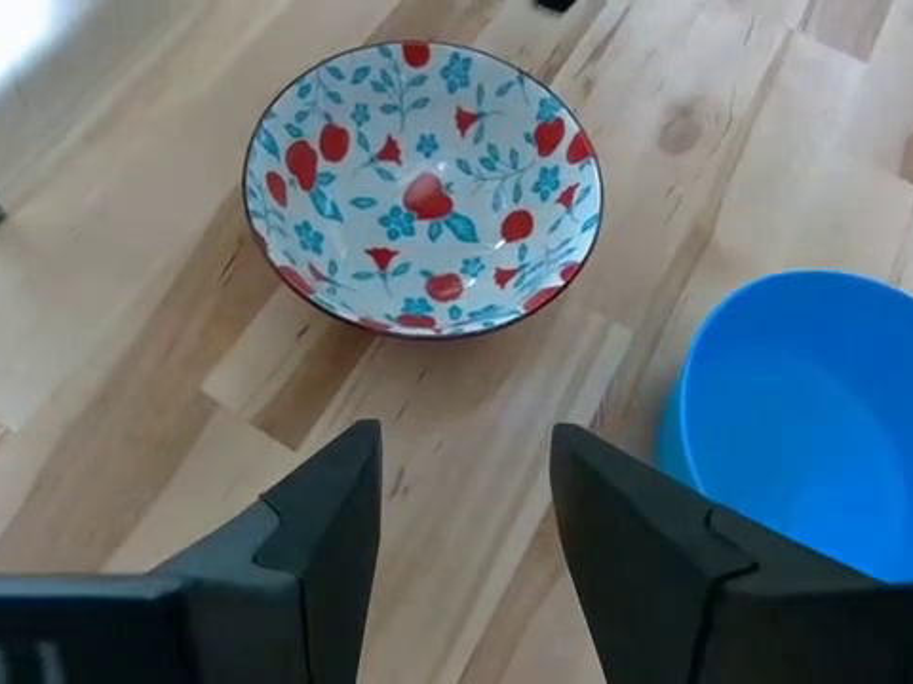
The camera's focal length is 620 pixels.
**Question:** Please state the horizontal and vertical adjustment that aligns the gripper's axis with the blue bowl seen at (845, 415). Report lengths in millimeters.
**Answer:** To center the blue bowl seen at (845, 415) on the tool axis, the gripper moves 160 mm to the right and 53 mm down.

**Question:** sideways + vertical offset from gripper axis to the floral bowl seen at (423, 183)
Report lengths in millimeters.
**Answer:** Shift 10 mm to the left and 32 mm up.

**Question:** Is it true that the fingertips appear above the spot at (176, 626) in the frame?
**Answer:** Yes.

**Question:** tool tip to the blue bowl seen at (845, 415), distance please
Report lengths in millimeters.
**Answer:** Distance is 209 mm.

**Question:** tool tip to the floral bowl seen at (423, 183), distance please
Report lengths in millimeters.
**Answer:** Distance is 172 mm.

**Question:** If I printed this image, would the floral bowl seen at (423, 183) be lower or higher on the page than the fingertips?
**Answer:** The floral bowl seen at (423, 183) is higher in the image.

